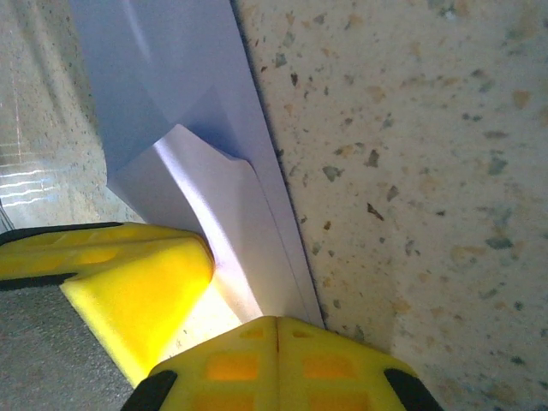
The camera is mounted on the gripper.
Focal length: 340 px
distant one of pixel column 329, row 96, pixel column 249, row 185 = pixel column 249, row 185
lens-to-pixel column 104, row 273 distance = 8 centimeters
pixel column 39, row 184 camera distance = 29 centimeters
estimated depth of pixel column 338, row 84 = 6 centimeters
pixel column 450, row 394 distance from viewpoint = 6 centimeters
sensor-to-pixel column 69, row 279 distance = 8 centimeters
